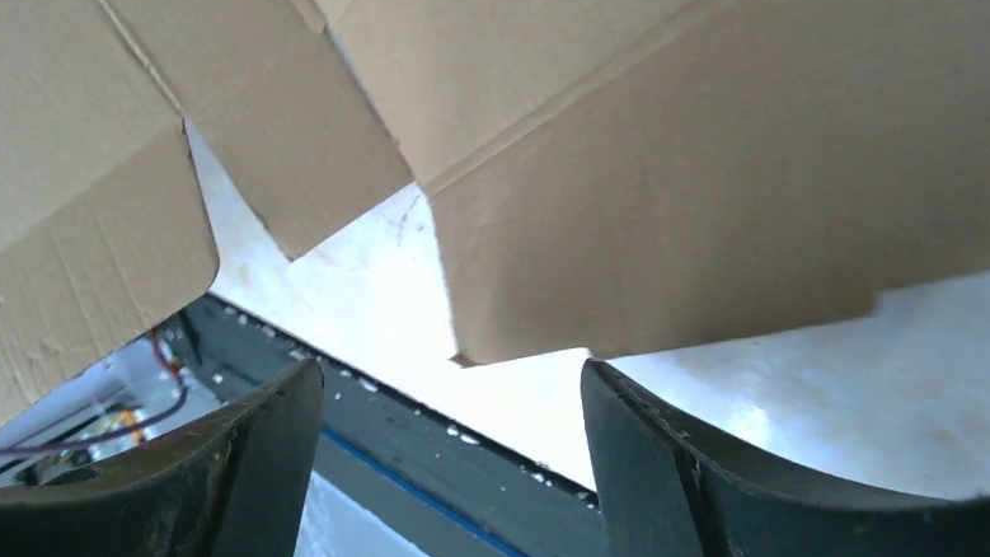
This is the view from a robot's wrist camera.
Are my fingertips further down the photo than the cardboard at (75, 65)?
Yes.
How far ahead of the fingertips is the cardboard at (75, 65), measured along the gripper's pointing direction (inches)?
Roughly 3.7 inches.
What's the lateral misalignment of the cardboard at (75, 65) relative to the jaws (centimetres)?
Looks like 12.7 centimetres to the left.
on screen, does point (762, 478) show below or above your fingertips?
Point (762, 478) appears below the fingertips in the photo.
